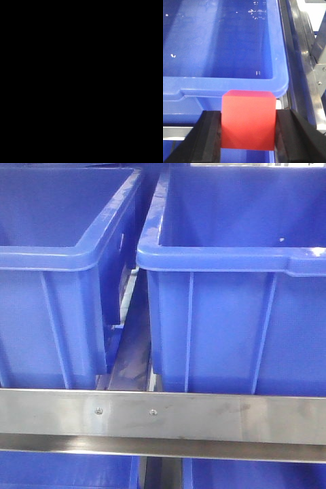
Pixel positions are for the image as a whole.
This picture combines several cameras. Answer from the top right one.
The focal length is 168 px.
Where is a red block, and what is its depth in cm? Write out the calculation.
Pixel: (248, 119)
Edge pixels: (221, 118), (275, 121)
Apparent size = √((275 - 221)² + (121 - 118)²) = 54 px
Physical size ≈ 3.2 cm
Distance = focal length · physical size / apparent size = 168 · 3.2 / 54 = 10.0 cm
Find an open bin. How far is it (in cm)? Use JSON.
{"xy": [224, 85], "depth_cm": 18.1}
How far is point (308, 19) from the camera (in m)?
0.501
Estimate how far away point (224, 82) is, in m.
0.183
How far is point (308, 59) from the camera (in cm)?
39.2
